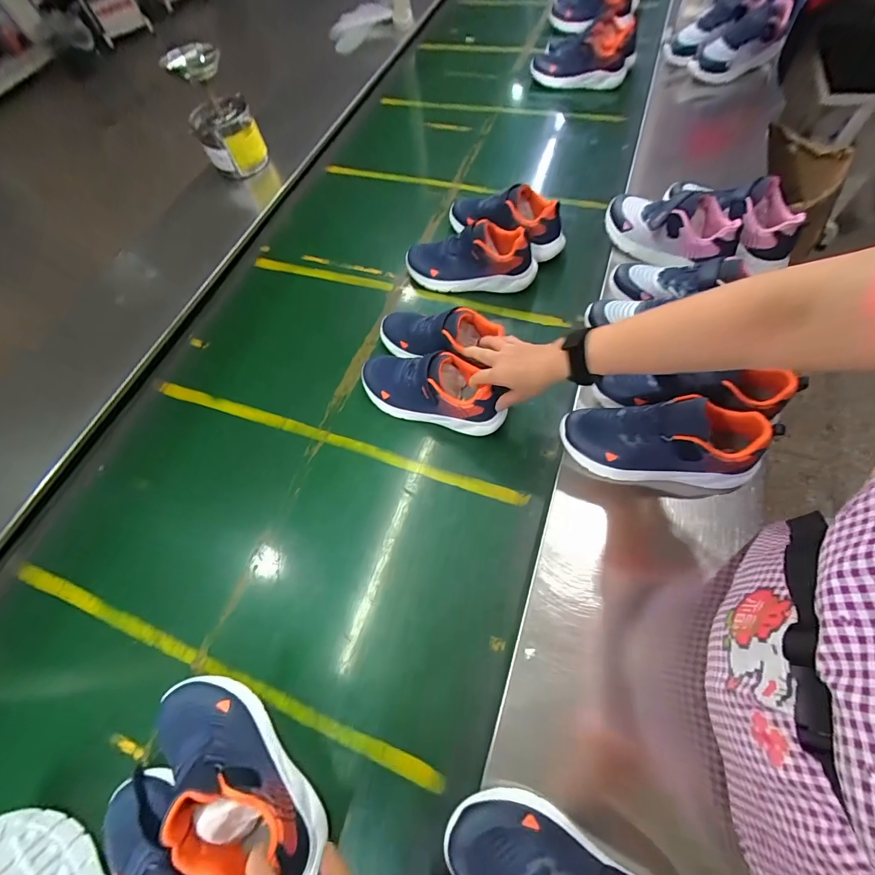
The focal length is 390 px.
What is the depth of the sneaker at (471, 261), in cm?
75.2
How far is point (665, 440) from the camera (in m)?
0.48
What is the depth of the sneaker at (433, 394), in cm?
63.3
